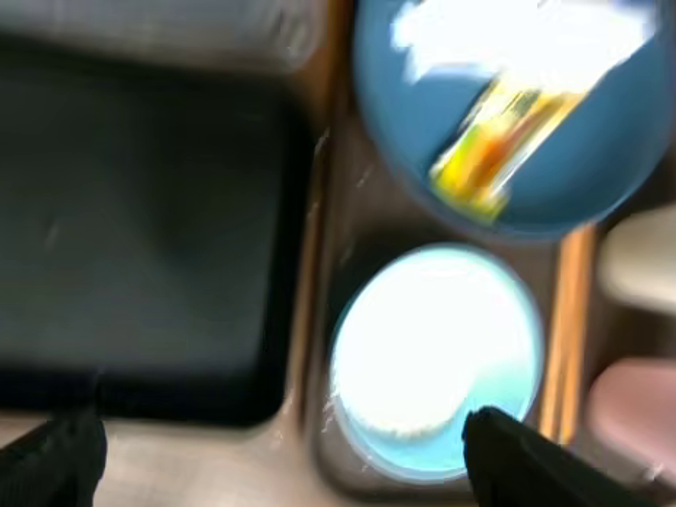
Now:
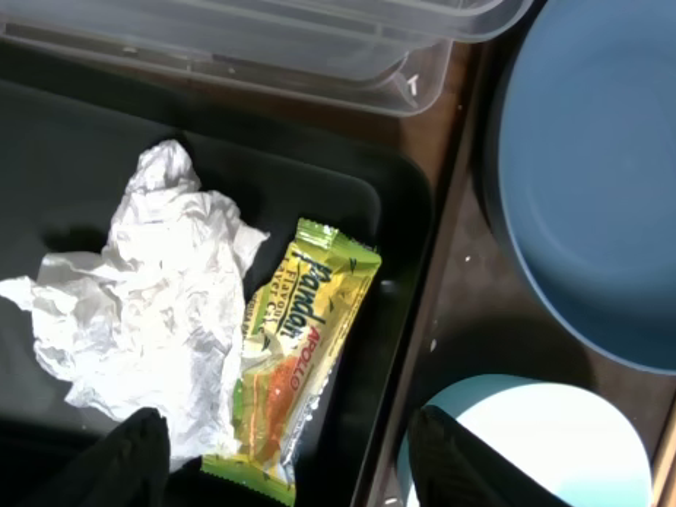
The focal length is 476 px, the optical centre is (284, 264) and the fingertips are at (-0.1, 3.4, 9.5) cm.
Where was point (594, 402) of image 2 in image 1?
[476, 270]
